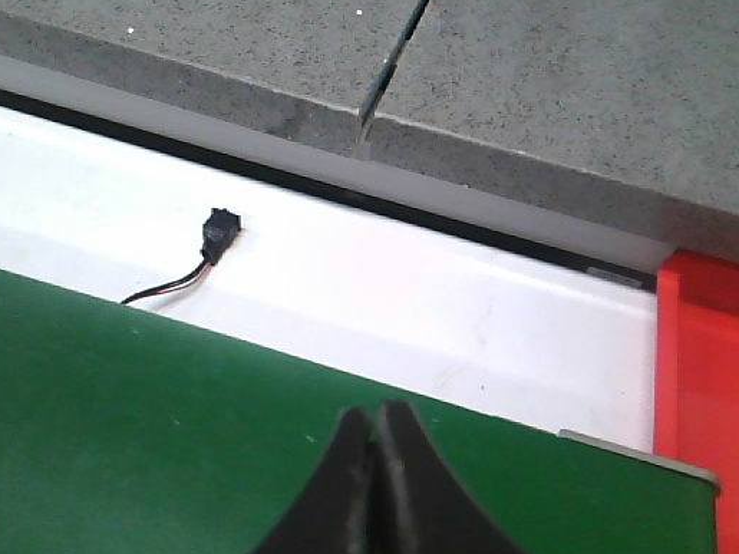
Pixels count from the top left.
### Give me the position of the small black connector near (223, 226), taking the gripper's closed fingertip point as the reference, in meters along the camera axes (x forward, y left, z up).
0.373, 0.105, 0.061

